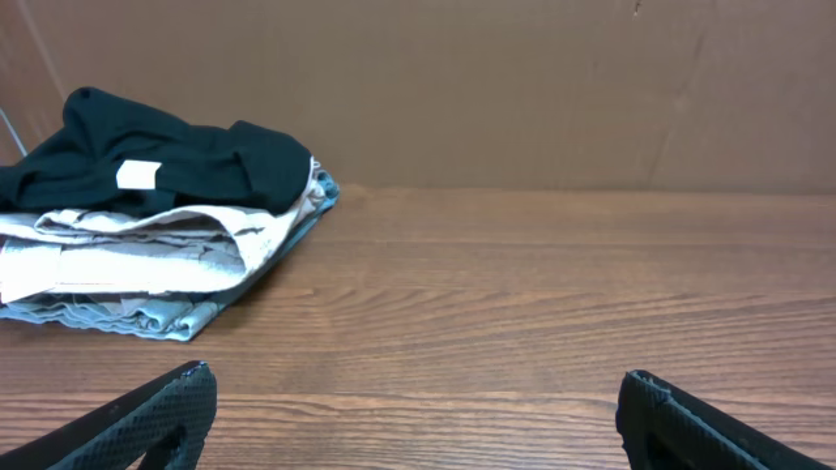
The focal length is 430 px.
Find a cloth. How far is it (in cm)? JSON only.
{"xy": [158, 317], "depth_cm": 32.6}
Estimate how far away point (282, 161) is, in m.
0.41
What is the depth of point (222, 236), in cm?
34.8
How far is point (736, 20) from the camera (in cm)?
51.9
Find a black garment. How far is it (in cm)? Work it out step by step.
Pixel: (242, 165)
Opposite edges: (35, 149), (310, 159)
Size in pixels = √((310 − 35)² + (159 − 149)²) = 275 px
Real size ≈ 26.1 cm
Depth = focal length × real size ÷ size in pixels = 430 × 26.1 ÷ 275 = 40.8 cm
